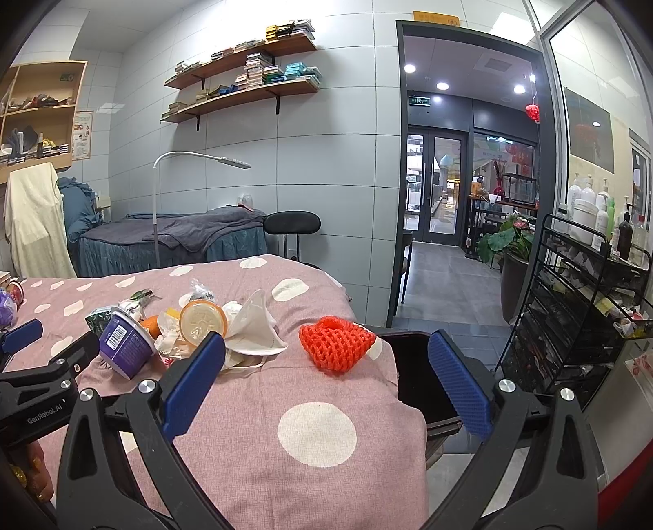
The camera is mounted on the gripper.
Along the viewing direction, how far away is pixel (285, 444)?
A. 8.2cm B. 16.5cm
B
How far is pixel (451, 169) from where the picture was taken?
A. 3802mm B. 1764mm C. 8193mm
A
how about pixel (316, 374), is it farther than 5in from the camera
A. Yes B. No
A
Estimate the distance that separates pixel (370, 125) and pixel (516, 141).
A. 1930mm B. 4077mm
B
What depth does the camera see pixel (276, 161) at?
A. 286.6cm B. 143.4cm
B
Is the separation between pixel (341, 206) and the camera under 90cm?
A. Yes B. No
B
